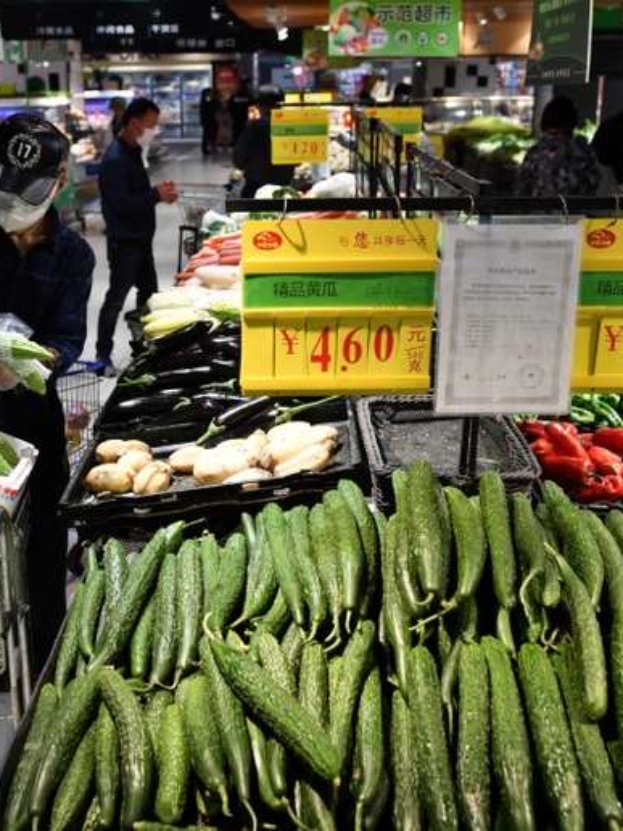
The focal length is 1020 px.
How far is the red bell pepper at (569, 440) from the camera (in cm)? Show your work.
Opposite edges: (556, 421), (577, 458)
Actual size ≈ 12.7 cm
Size in pixels = √((577 - 556)² + (458 - 421)²) = 43 px
Depth = focal length × actual size / size in pixels = 1020 × 12.7 / 43 = 301.3 cm
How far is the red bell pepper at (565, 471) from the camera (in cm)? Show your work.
Opposite edges: (541, 469), (592, 469)
Actual size ≈ 14.7 cm
Size in pixels = 592 - 541 = 51 px
Depth = focal length × actual size / size in pixels = 1020 × 14.7 / 51 = 294.0 cm
